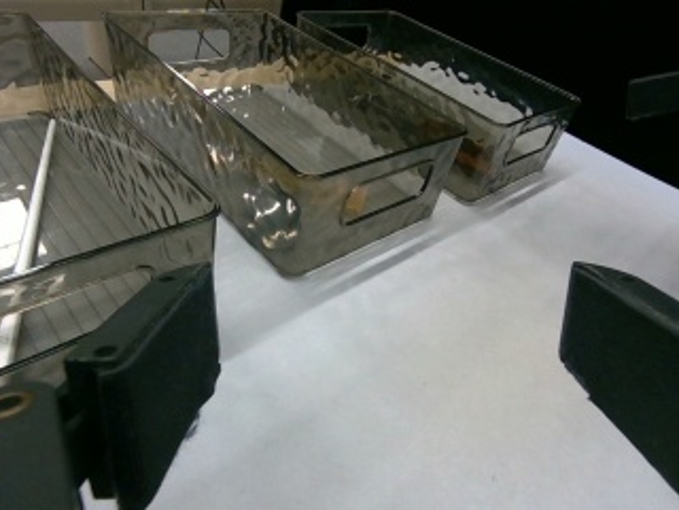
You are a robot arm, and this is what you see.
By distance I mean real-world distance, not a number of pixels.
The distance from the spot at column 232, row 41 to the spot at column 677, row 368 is 18in.
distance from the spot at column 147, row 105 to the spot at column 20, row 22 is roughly 4in
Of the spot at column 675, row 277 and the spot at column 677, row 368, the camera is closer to the spot at column 677, row 368.
